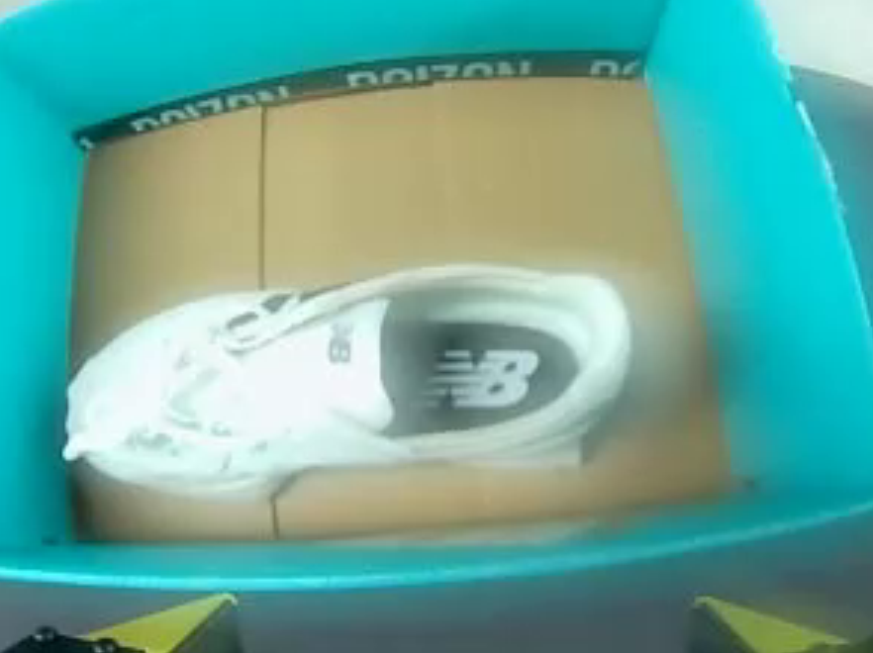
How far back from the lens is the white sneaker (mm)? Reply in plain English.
The camera is 249 millimetres from the white sneaker.
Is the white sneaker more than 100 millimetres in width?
No.
